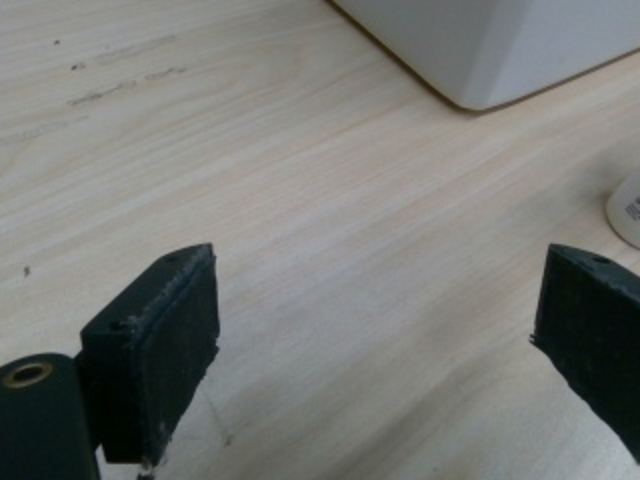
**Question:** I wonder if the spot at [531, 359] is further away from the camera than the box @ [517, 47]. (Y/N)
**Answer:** N

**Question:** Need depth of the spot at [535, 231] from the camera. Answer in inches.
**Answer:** 6.3 inches or so.

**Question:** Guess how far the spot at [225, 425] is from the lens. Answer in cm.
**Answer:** 11.9 centimeters or so.

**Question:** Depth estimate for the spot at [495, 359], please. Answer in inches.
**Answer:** Close to 5.2 inches.

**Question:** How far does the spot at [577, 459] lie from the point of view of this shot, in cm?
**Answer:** The camera is 11.6 centimeters from the spot at [577, 459].

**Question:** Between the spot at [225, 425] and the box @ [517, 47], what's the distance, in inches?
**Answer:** Somewhere around 6.7 inches.

